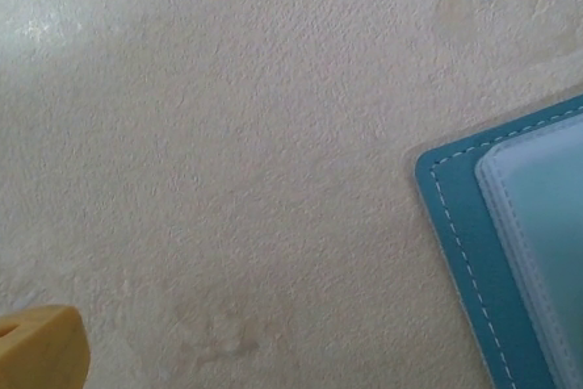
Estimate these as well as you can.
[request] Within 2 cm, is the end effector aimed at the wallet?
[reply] Nope.
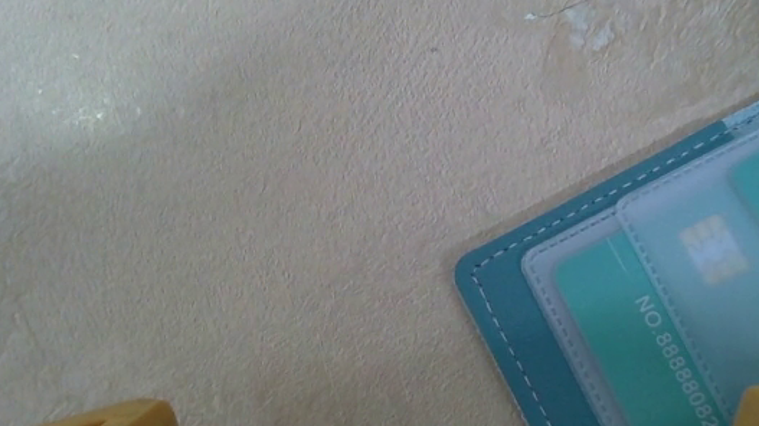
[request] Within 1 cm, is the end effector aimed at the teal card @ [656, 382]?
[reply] Nope.
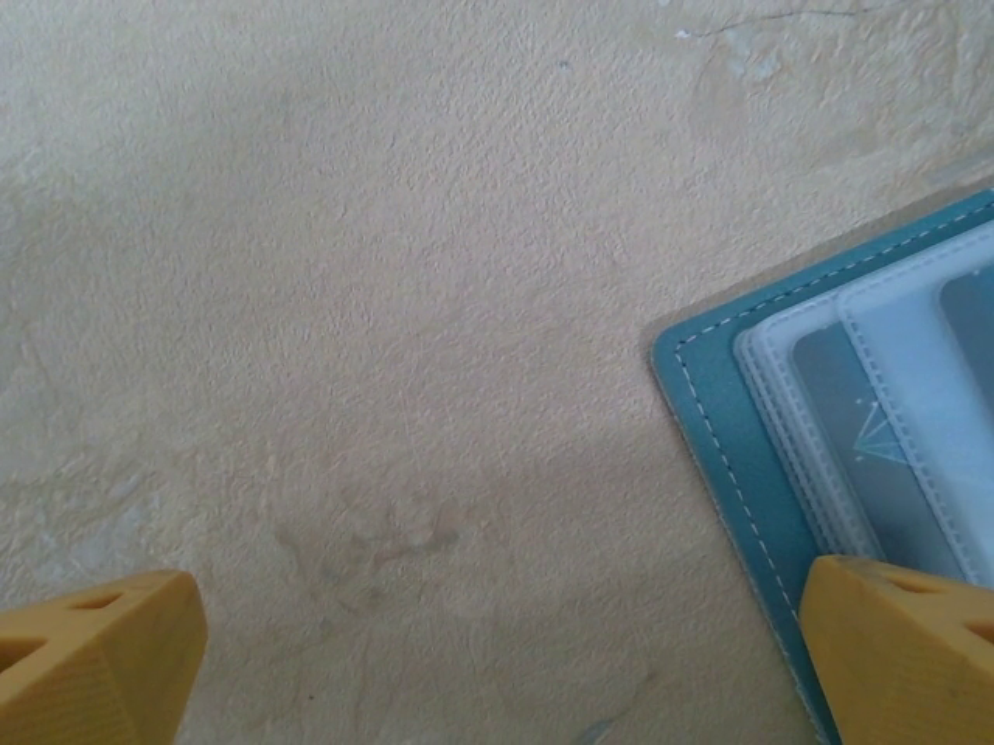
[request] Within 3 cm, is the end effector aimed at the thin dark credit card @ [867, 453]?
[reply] Nope.
